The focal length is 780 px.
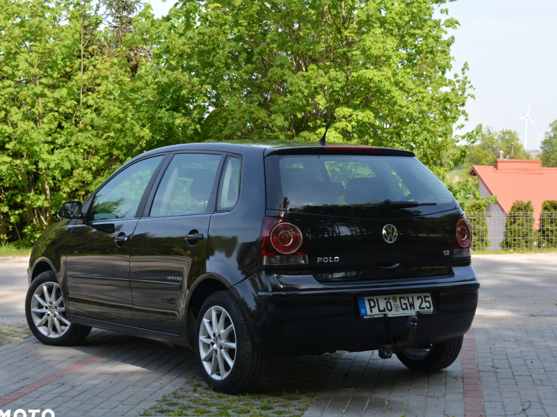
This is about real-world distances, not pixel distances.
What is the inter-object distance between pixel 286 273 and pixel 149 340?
131 inches

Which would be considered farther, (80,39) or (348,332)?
(80,39)

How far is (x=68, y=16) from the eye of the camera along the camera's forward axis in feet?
78.3

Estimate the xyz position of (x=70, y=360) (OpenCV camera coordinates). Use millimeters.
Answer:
(-1778, 1299, 6596)

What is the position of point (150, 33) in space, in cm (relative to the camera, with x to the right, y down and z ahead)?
(-382, -525, 2313)

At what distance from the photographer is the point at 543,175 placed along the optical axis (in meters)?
58.9

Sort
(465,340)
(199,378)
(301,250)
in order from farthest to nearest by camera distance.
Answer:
1. (465,340)
2. (199,378)
3. (301,250)

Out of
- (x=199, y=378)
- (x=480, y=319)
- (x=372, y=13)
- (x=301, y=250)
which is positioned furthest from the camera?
(x=372, y=13)

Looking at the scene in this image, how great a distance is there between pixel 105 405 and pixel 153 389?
1.75ft

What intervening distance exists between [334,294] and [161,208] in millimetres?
1778

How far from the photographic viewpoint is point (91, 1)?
87.6 feet

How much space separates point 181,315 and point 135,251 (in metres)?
0.75

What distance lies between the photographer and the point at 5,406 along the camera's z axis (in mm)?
4886

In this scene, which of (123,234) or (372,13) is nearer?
(123,234)

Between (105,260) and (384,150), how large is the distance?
2.48 metres

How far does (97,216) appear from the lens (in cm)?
679

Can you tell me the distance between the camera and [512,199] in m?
56.1

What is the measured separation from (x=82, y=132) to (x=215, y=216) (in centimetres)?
1914

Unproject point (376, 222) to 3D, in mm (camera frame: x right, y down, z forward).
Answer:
(648, 96, 5125)

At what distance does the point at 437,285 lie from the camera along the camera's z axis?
5.28 m

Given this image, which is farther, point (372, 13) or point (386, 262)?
point (372, 13)

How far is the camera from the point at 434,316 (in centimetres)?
525

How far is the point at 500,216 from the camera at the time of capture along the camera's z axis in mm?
27064
